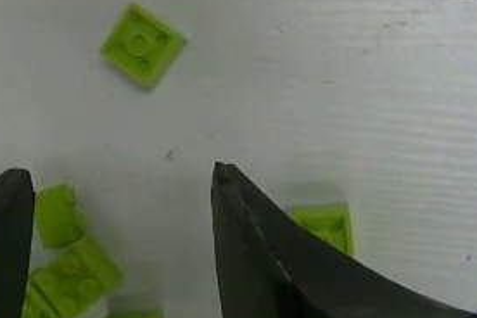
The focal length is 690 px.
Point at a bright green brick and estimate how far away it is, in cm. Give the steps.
Location: (144, 45)
Edges: (114, 29), (169, 65)
Apparent size = sqrt((169 - 114)**2 + (65 - 29)**2) = 66 px
Physical size ~ 1.8 cm
Depth = focal length * physical size / apparent size = 690 * 1.8 / 66 = 18.8 cm
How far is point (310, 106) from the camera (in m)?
0.18
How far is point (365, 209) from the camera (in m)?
0.17
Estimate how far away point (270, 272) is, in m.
0.09
